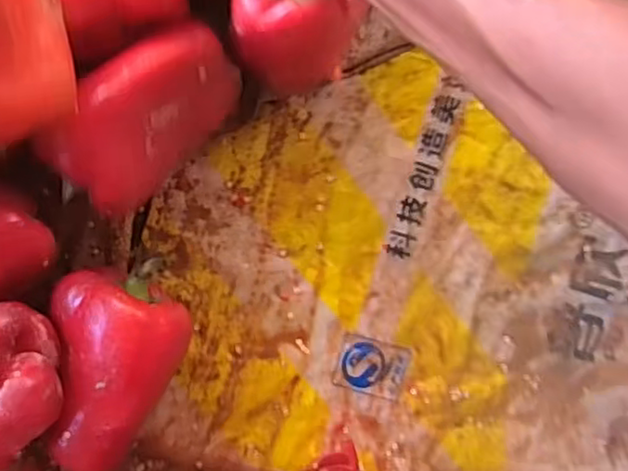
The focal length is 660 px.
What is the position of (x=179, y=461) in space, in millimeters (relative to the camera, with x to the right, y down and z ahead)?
(-98, 163, 454)

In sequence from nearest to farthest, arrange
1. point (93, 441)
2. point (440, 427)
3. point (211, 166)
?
point (93, 441) → point (211, 166) → point (440, 427)

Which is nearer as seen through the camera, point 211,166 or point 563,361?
point 211,166

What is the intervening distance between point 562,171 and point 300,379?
0.25 meters

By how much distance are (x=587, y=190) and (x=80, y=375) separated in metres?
0.27

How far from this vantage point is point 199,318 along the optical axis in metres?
0.45

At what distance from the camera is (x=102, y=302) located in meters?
0.36

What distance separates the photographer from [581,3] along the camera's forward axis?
10.60 inches

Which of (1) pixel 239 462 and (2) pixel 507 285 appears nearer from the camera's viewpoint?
(1) pixel 239 462

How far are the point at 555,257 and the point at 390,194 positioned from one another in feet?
0.44

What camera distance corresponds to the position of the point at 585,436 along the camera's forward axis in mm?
556

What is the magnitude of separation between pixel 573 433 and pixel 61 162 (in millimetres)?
438

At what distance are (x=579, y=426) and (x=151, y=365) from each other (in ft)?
1.17

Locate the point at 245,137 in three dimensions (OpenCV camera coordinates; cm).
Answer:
(-5.1, -6.7, 45.6)

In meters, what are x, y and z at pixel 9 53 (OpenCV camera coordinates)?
(-0.139, -0.084, 0.281)

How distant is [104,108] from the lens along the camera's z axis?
351 millimetres

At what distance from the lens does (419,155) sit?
1.662 feet

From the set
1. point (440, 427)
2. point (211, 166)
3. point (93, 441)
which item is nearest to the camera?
point (93, 441)

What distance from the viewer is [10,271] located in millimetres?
350

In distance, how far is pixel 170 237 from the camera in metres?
0.44

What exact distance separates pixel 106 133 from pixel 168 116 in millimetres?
41

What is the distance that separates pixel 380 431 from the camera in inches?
19.64
